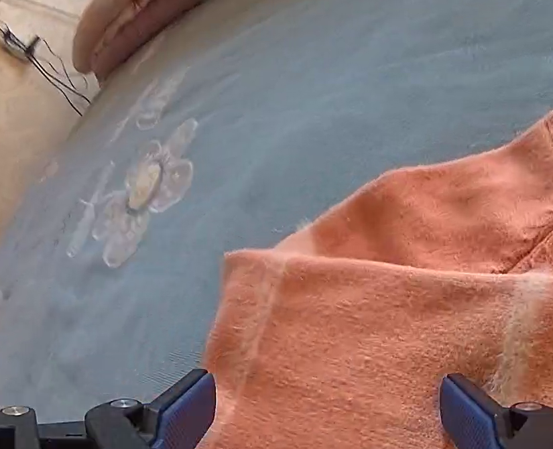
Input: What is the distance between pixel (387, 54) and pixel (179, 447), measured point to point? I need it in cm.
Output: 27.6 cm
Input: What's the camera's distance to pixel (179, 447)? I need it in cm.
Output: 10.9 cm
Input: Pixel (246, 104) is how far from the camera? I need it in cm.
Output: 41.4 cm
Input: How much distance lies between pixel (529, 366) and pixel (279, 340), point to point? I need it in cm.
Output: 10.7 cm
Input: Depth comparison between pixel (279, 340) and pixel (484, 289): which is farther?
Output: pixel (279, 340)
